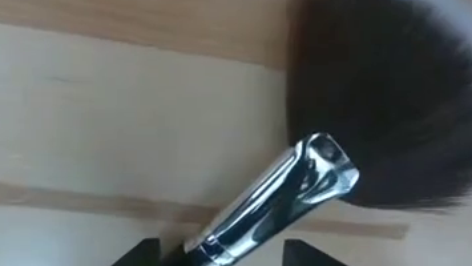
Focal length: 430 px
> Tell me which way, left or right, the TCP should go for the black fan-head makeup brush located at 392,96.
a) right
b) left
a
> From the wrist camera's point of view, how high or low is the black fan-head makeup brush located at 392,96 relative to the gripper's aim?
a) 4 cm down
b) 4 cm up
b
